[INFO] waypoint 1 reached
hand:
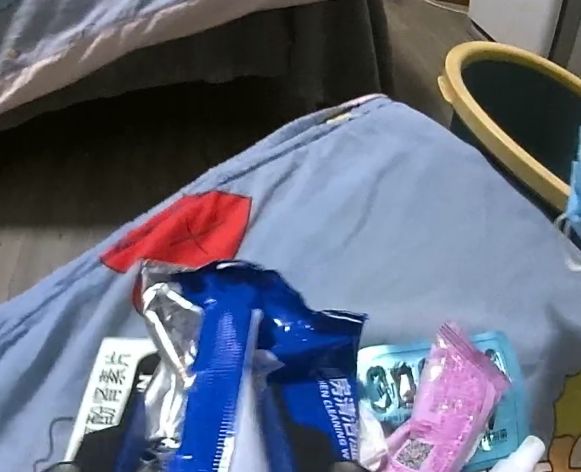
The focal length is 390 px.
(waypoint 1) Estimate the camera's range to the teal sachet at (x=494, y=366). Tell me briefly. About 6.4 inches.
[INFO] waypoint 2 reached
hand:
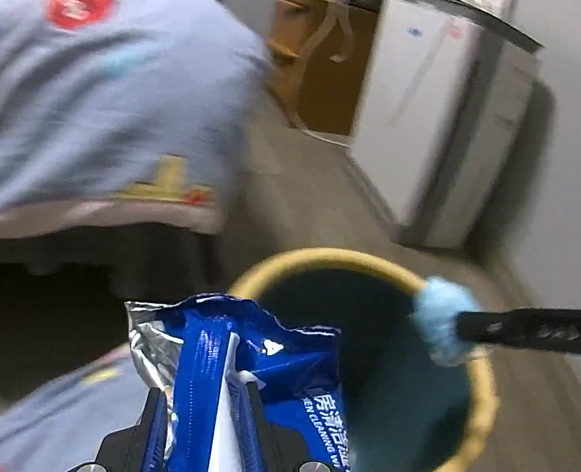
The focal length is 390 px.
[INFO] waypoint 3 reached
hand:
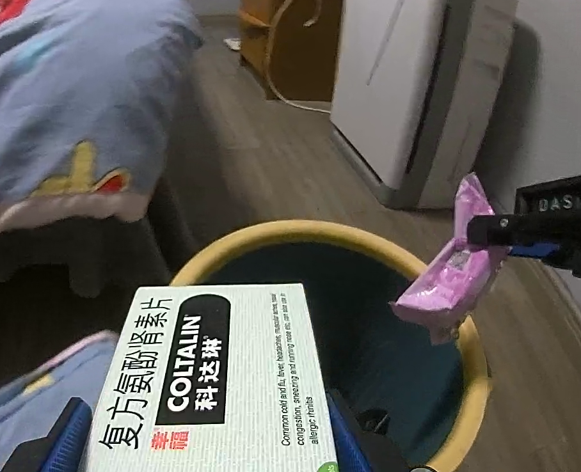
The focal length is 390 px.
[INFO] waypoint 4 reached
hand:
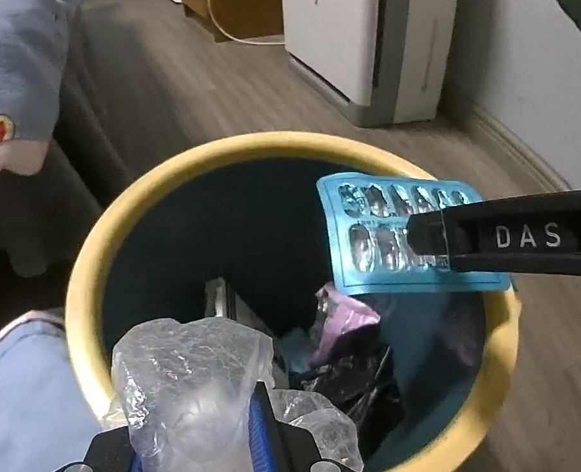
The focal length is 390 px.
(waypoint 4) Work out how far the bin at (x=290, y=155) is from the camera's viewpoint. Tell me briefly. 11.9 inches.
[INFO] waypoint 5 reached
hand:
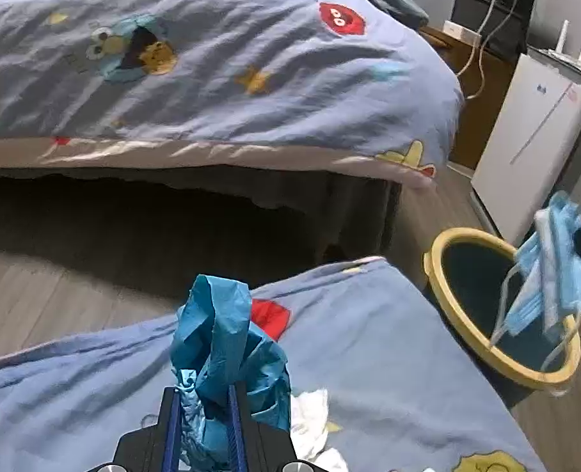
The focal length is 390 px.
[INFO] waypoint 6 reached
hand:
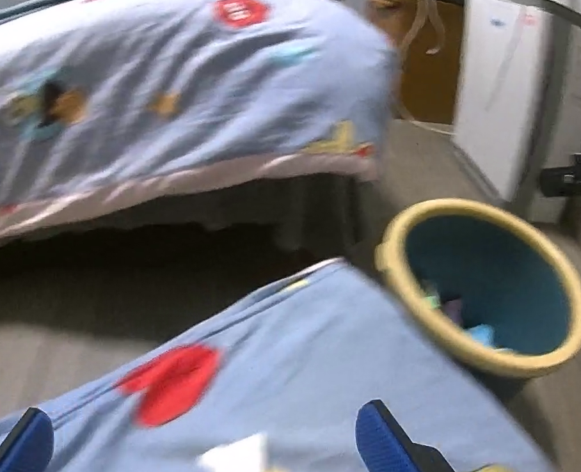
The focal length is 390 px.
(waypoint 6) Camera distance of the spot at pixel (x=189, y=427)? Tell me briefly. About 10.9 inches.
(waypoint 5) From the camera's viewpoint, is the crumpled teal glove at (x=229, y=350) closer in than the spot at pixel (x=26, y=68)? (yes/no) yes
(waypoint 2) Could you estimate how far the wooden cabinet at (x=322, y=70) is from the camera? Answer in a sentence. I'd say 51.0 inches.
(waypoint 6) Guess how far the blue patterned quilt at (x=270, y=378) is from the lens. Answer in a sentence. It's about 12.6 inches away.
